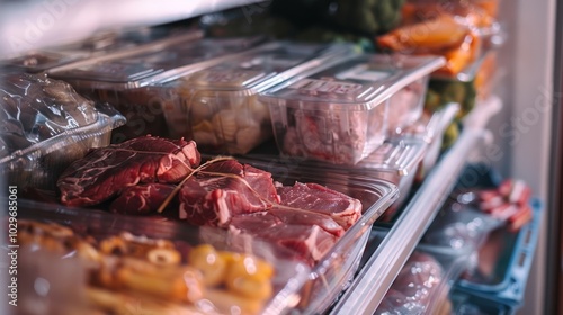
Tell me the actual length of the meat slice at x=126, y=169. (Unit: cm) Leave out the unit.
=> 10.5
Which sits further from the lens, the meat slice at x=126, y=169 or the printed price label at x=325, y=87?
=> printed price label
